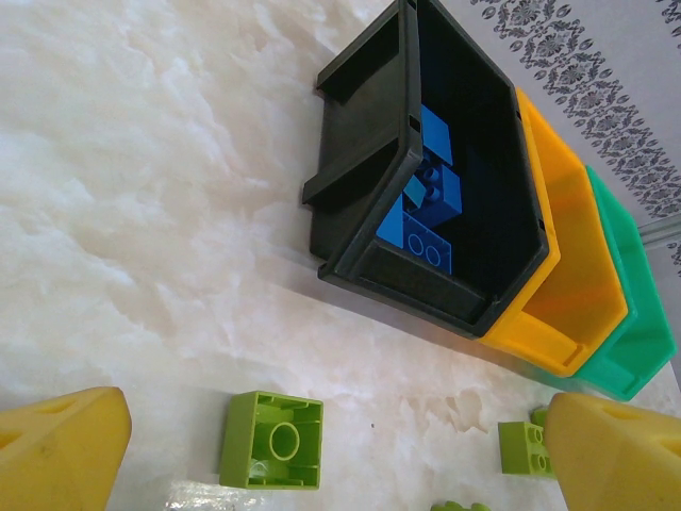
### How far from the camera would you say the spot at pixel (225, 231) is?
The depth is 19.2 cm.

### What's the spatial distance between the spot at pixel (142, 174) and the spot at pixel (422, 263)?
Roughly 13.4 cm in a straight line.

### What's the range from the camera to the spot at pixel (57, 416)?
That's 7.5 cm.

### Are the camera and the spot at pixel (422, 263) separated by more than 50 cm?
No.

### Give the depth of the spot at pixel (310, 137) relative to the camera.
The spot at pixel (310, 137) sits about 25.4 cm away.

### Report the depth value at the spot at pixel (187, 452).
The depth is 15.0 cm.

